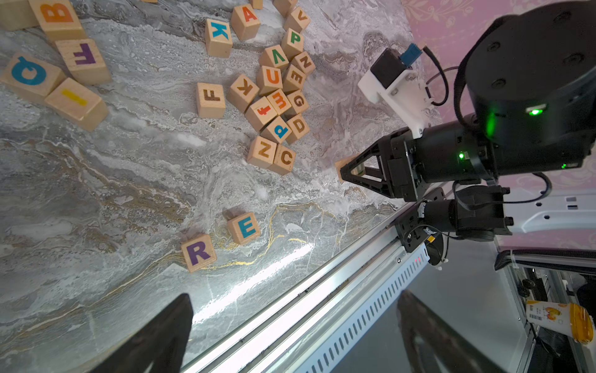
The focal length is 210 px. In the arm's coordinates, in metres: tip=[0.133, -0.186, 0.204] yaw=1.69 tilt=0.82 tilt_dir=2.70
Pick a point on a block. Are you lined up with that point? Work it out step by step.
Block: pixel (77, 104)
Going straight down, the gripper lands at: (218, 255)
Offset right in the image ≈ -0.142 m
Offset up in the image ≈ 0.138 m
Image right, in the arm's axes = (cos(yaw), sin(yaw)) = (cos(1.69), sin(1.69)) = (-0.119, 0.993)
Image up, in the arm's axes = (-sin(yaw), cos(yaw)) = (-0.993, -0.119)
Move = offset right × image right + offset up × image up = -0.142 × (-0.119, 0.993) + 0.138 × (-0.993, -0.119) = (-0.120, -0.157) m
New position = tip + move = (0.133, -0.186) + (-0.120, -0.157) = (0.013, -0.343) m
Length of the move = √((-0.120)² + (-0.157)²) = 0.198 m
Lined up (within 0.02 m)? 0.198 ≥ 0.02, so no
